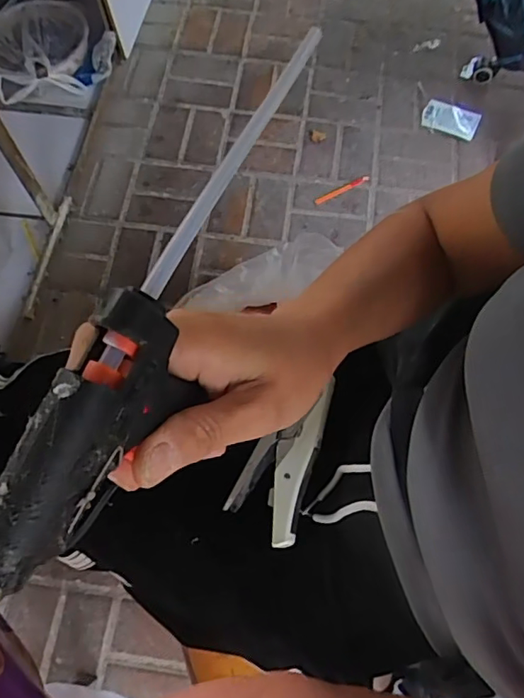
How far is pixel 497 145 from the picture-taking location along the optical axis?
1.344m

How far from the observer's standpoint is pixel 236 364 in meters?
0.222

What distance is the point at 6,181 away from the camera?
3.742 feet

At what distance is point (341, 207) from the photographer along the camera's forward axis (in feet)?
4.262

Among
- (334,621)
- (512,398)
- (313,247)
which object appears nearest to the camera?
(512,398)

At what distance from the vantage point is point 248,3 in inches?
61.55

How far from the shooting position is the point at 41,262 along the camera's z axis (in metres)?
1.038

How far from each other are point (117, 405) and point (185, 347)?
43mm

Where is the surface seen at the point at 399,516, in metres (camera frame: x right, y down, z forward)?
(0.105, 0.128, 0.411)

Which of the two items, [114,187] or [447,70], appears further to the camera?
[447,70]

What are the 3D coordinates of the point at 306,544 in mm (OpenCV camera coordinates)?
(43, 188, 517)

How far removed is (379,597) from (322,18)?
160.7cm

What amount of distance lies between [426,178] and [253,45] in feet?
2.043

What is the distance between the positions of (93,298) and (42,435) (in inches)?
42.25

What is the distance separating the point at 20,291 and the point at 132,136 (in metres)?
0.529

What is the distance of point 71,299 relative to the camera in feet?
3.849

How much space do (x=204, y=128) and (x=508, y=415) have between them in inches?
49.82

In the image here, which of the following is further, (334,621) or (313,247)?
(313,247)

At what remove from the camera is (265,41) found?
149.7 centimetres

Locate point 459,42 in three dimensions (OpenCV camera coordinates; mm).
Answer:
(552, -860, 1504)

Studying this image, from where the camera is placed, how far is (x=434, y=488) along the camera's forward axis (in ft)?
1.228

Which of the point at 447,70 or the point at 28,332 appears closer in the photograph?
the point at 28,332

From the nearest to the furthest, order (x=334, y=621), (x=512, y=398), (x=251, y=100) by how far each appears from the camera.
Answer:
(x=512, y=398), (x=334, y=621), (x=251, y=100)
